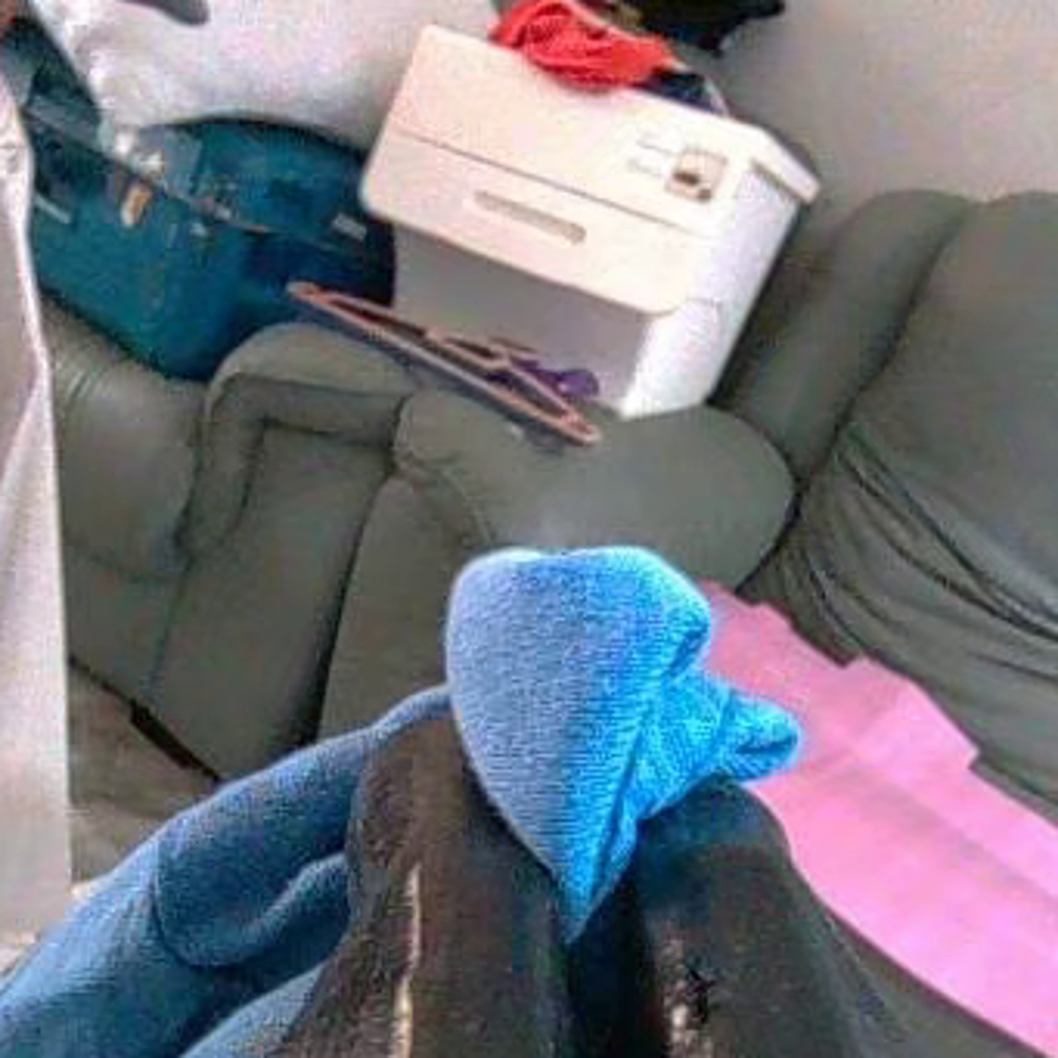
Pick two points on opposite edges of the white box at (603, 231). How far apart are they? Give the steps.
True size: about 44.2 cm
Edge pixels: (379, 127), (755, 303)
Size in pixels = sqrt((755 - 379)^2 + (303 - 127)^2) = 415 px
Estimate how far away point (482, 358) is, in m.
1.168
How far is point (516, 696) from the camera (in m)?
0.076
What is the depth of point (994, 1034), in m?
0.872
